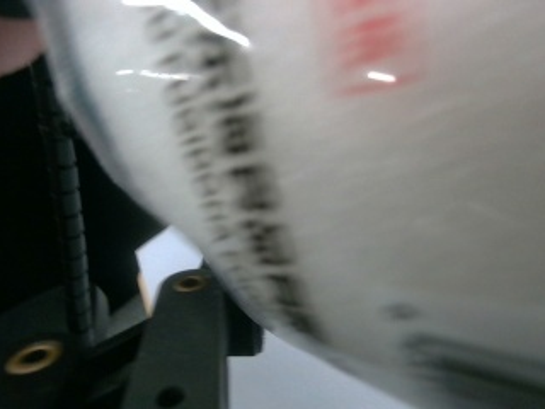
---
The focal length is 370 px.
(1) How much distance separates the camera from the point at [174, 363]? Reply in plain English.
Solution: It's roughly 0.065 meters from the lens.
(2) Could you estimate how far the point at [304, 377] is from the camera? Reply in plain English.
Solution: Depth: 0.228 meters.
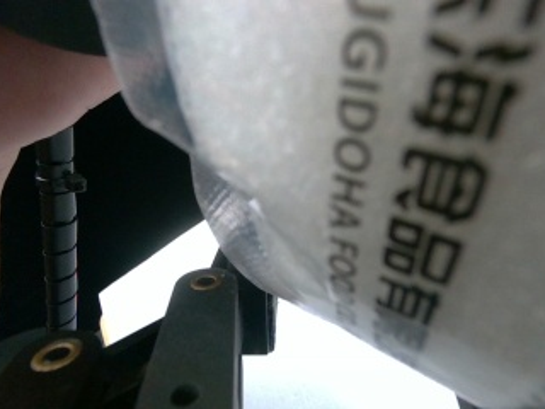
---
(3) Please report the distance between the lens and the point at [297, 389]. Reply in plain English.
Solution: Somewhere near 0.244 meters.
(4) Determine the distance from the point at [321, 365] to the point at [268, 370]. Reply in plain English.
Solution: Best guess: 0.039 meters.
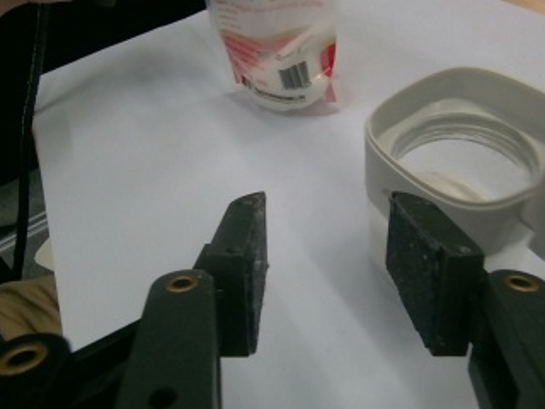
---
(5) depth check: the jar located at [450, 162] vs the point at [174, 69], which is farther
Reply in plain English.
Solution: I think the point at [174, 69].
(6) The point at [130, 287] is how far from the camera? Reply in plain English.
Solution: That's 0.261 meters.
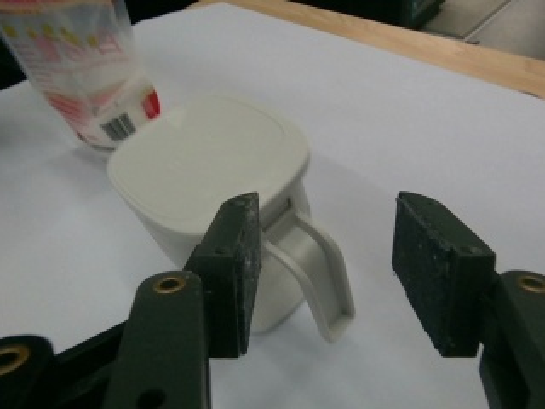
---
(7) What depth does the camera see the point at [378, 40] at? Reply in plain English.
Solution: Maybe 0.457 meters.
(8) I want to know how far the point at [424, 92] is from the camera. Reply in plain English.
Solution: Depth: 0.337 meters.
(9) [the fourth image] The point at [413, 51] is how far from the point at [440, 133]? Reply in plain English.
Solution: Best guess: 0.176 meters.
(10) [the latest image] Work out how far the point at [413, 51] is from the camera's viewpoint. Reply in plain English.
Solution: Estimated at 0.424 meters.
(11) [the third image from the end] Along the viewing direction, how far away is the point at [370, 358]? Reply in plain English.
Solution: Estimated at 0.237 meters.
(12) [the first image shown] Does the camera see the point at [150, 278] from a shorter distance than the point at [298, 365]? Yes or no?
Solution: no
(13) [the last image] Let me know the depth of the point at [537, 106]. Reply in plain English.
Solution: 0.295 meters from the camera.
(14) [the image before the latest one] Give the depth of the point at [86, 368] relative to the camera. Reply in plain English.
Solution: Looks like 0.064 meters.
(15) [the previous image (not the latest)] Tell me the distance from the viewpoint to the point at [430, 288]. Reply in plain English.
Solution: The camera is 0.075 meters from the point at [430, 288].
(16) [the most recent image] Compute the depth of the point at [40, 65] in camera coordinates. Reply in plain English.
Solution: Somewhere near 0.304 meters.
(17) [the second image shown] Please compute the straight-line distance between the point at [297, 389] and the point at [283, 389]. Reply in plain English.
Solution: My estimate is 0.010 meters.
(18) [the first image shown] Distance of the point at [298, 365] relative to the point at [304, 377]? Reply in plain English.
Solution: approx 0.009 meters
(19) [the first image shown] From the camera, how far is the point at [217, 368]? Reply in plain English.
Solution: Its depth is about 0.064 meters.
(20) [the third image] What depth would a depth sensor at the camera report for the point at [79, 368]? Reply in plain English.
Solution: Its depth is about 0.063 meters.
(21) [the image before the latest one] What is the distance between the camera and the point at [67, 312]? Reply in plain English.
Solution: Looks like 0.260 meters.
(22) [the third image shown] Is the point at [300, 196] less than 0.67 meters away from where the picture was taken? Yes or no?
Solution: yes
